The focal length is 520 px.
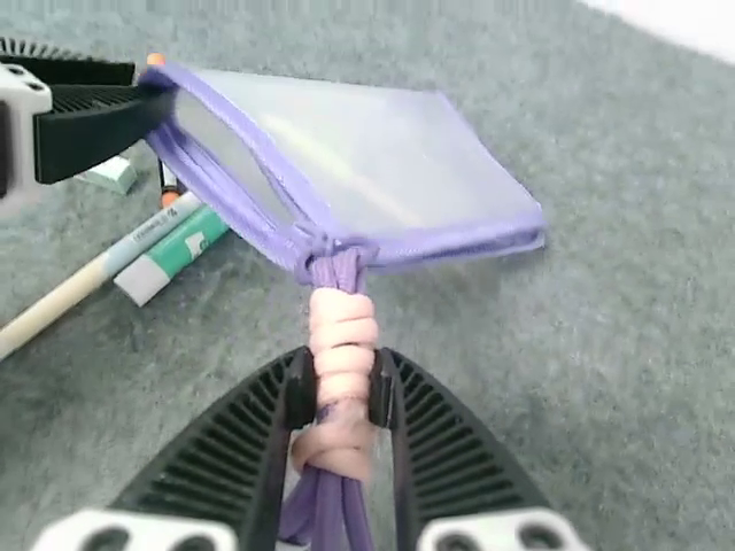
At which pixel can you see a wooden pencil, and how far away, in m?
[59,304], 0.268 m

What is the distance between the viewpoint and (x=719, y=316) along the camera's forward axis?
32.2cm

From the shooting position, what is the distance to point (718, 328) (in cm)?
31.8

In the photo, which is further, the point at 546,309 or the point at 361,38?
the point at 361,38

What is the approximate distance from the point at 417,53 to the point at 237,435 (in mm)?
366

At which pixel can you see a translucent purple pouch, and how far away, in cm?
[357,149], 20.3 cm

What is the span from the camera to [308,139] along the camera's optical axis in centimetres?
18.8

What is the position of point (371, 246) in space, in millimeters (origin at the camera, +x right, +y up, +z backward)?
(-2, 9, -162)

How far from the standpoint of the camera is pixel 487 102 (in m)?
0.383

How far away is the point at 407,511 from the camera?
0.084 m

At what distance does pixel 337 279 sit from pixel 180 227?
17.3 cm

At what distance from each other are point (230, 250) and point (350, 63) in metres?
0.176

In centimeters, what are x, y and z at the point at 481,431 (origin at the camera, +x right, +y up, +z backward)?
(2.0, -2.9, -9.8)

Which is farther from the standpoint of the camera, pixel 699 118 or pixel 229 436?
pixel 699 118

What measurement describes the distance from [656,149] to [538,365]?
20.2cm

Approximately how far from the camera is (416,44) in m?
0.402

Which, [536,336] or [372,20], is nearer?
[536,336]

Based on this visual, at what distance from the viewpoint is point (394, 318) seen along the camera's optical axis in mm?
297

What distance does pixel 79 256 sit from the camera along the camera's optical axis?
0.292m
